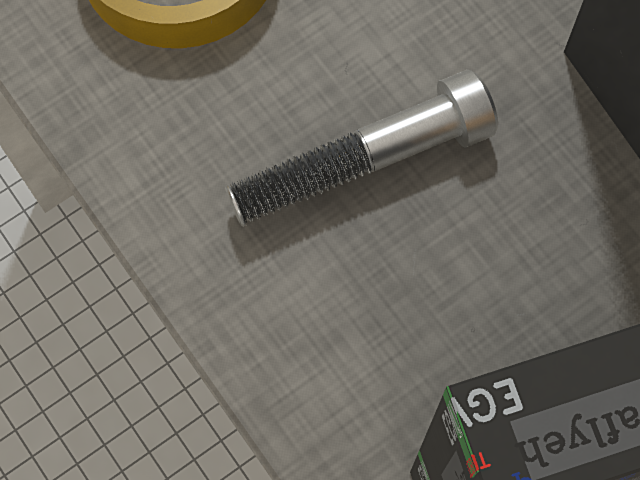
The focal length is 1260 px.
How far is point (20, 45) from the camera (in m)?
0.57
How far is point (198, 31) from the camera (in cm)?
56.1
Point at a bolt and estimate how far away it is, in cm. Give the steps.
Location: (372, 147)
Edges: (232, 207), (491, 98)
Apparent size = √((491 − 232)² + (207 − 98)²) = 281 px
True size ≈ 11.8 cm
Depth = focal length × true size ÷ apparent size = 1260 × 11.8 ÷ 281 = 52.9 cm
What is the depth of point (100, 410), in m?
1.44
